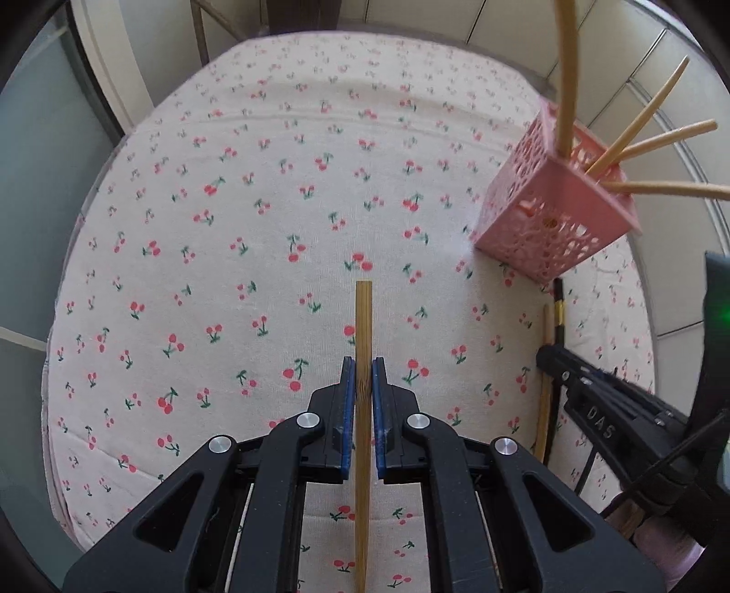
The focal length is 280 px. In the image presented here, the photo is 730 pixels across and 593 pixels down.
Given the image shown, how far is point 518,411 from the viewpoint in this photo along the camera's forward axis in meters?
0.162

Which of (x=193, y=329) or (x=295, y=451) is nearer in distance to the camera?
(x=295, y=451)

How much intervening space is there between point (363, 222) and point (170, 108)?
10.93 inches

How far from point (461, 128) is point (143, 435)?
371mm

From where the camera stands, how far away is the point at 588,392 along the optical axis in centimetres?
10.9

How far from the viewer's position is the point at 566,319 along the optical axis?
188 millimetres

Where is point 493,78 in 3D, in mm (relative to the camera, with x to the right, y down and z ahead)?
(191, -325, 288)

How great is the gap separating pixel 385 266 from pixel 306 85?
21.6cm

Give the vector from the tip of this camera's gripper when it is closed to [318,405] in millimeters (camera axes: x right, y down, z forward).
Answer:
(-15, 1, -43)

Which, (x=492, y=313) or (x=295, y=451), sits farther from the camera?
(x=492, y=313)

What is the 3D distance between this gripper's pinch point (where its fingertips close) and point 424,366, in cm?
4.9

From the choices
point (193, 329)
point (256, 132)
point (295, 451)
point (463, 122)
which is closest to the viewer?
point (295, 451)

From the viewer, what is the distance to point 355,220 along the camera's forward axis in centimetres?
18.6

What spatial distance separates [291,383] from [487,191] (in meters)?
0.205

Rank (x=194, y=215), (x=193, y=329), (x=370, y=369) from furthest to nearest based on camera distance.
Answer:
(x=194, y=215) → (x=193, y=329) → (x=370, y=369)

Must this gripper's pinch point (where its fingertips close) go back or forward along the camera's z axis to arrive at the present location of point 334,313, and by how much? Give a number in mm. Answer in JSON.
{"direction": "forward", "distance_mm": 35}

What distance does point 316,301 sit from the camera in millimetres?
166

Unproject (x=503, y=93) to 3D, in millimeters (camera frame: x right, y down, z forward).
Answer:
(188, -278, 273)

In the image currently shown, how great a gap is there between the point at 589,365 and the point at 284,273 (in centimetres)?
20.7

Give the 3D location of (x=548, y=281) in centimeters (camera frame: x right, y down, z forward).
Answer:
(14.2, -1.3, 18.4)

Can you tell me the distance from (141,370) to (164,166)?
173mm

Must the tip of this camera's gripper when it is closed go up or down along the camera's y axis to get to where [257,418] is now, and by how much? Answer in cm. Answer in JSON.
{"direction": "down", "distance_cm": 3.3}

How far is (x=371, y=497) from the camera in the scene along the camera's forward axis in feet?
0.443

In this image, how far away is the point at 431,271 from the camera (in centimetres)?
18.3

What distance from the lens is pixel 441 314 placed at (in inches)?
6.88

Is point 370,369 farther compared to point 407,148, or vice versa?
point 407,148

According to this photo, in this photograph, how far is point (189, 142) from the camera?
19.3 cm
